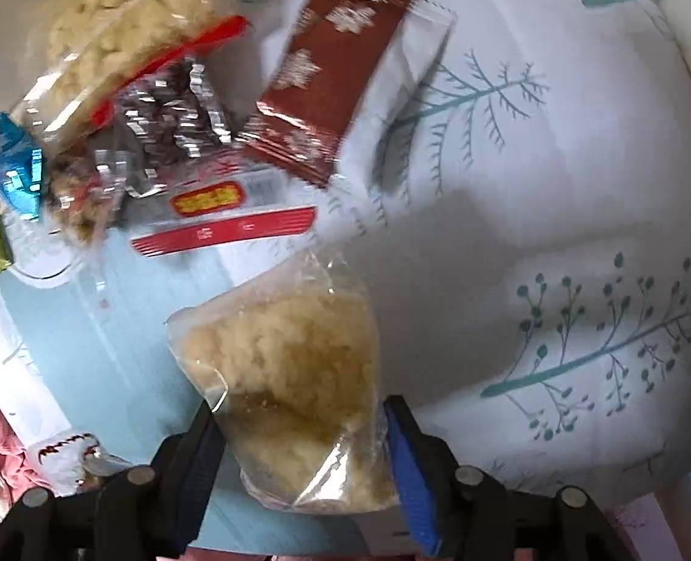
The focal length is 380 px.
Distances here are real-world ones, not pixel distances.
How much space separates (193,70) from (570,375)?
7.79 inches

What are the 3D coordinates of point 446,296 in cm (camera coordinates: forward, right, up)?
(14.5, 4.0, -0.6)

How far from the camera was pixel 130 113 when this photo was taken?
0.384 feet

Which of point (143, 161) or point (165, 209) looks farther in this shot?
point (165, 209)

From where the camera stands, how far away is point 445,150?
12.8 centimetres

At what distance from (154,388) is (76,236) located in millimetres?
105

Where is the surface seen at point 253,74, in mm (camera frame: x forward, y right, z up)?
(130, -34, 83)

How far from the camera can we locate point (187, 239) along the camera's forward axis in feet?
0.52

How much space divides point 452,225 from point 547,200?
0.130ft

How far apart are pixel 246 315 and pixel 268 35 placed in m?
0.11

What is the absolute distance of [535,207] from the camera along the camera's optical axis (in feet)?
0.42

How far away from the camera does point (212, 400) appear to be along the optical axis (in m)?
0.11

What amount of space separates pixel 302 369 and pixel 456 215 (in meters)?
0.08

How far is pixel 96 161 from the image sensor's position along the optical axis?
122mm

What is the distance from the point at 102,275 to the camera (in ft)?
0.59

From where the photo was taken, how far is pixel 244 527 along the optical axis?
228 mm

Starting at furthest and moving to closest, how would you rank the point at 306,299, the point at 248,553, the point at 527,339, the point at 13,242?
the point at 248,553
the point at 13,242
the point at 527,339
the point at 306,299

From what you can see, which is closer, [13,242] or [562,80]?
[562,80]

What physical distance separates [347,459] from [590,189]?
13.1 cm

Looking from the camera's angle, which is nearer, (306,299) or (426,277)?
(306,299)

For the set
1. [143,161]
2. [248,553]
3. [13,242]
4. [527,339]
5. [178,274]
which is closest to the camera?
[143,161]

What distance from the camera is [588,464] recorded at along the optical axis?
154 millimetres

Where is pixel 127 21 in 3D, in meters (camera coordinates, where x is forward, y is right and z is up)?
(0.100, -0.079, 0.103)
